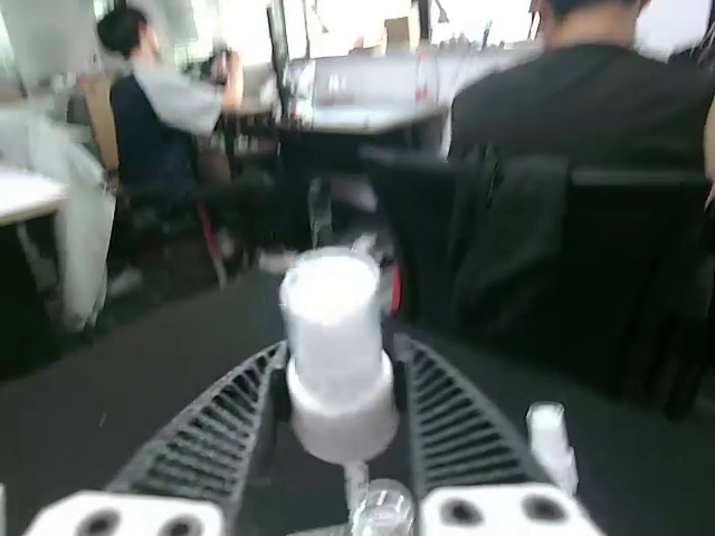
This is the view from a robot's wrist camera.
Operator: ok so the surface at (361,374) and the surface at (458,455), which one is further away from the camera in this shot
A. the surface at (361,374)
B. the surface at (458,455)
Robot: A.
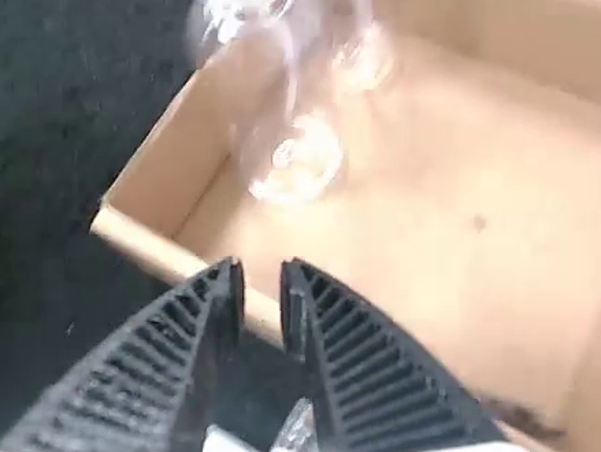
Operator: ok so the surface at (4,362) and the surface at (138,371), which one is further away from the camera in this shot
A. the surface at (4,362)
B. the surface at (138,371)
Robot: A.
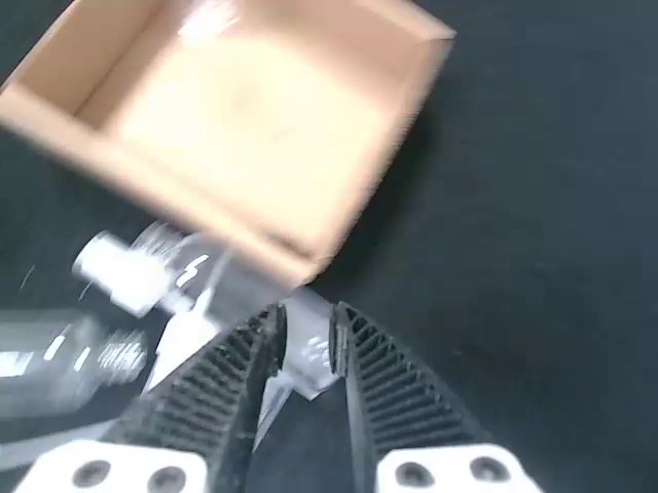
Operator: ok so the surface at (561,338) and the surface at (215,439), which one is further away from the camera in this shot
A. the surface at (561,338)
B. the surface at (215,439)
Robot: A.
